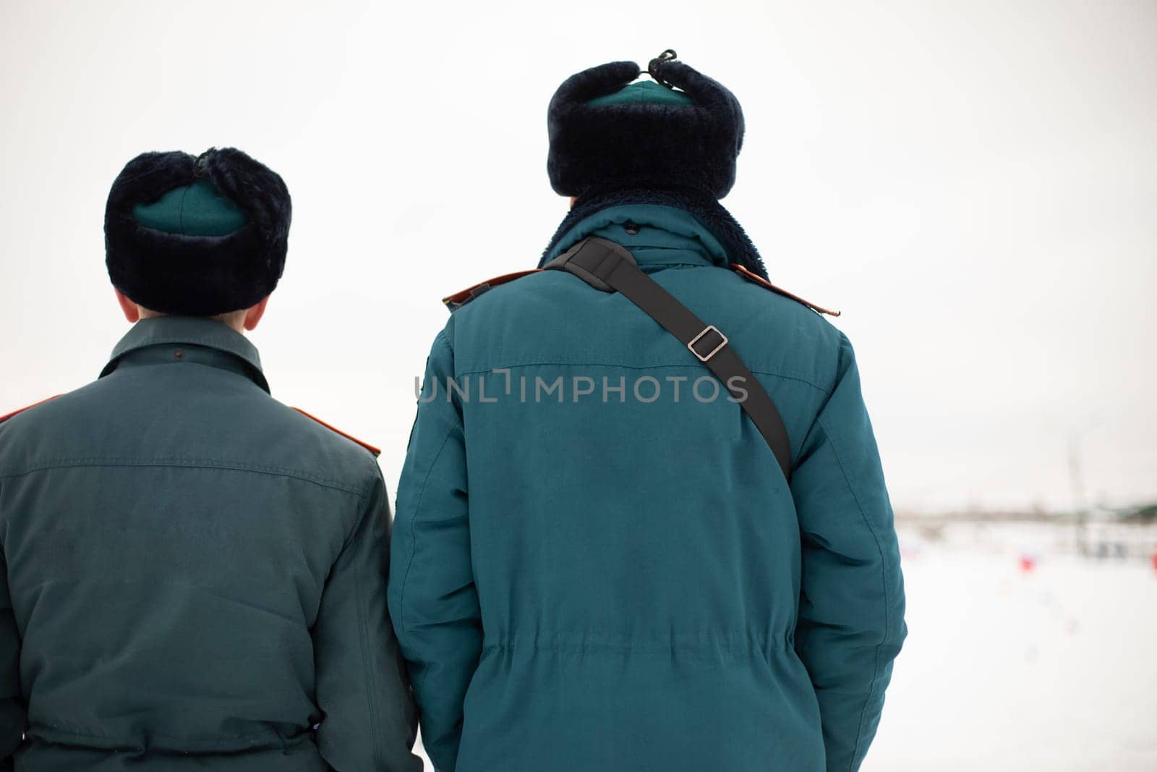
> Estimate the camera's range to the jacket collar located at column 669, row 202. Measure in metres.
1.392 m.
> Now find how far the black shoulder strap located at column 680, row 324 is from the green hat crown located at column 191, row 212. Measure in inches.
24.7 in.
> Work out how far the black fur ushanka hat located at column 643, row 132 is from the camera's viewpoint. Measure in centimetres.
140.7 cm.
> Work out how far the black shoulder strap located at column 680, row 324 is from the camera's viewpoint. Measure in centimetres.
130.6 cm.
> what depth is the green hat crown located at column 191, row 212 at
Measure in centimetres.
138.1 cm.
